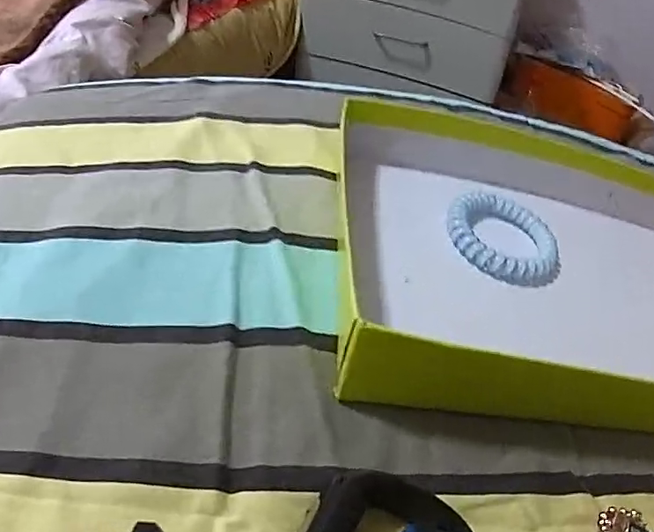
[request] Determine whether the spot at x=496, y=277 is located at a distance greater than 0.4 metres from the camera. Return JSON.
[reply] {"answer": false}
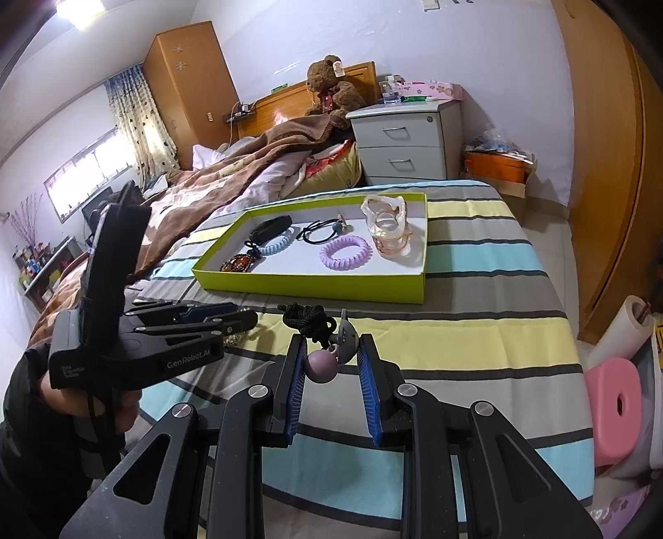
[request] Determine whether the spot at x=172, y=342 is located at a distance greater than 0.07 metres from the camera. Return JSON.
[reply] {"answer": true}
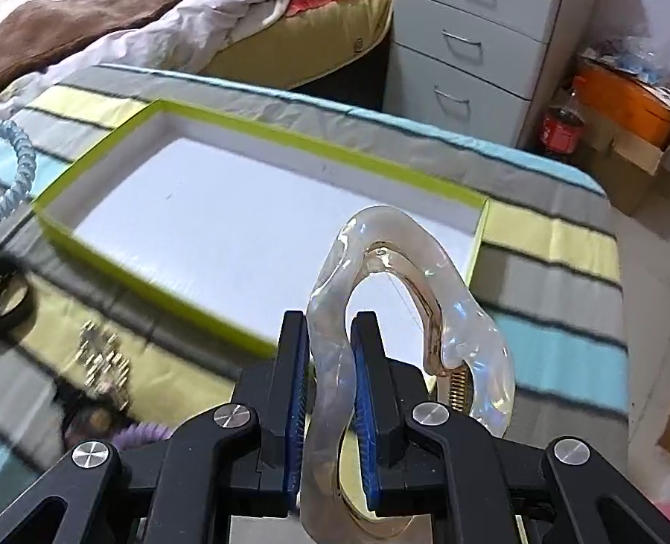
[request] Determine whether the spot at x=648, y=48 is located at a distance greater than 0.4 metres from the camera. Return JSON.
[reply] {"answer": true}
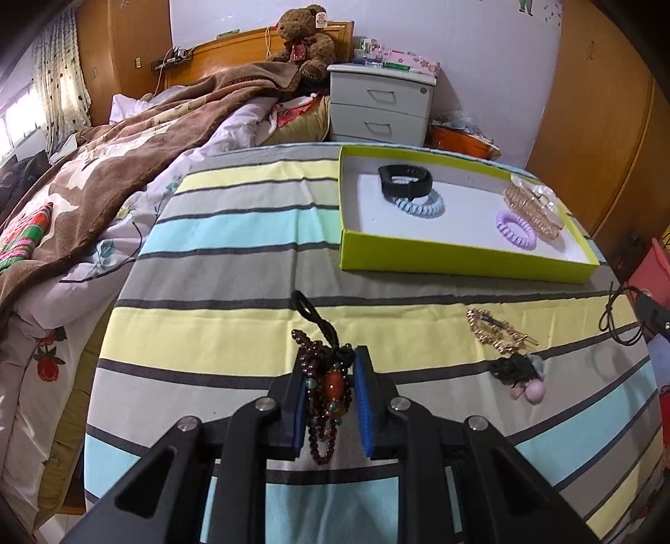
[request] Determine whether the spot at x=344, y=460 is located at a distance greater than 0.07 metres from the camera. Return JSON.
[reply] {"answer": true}
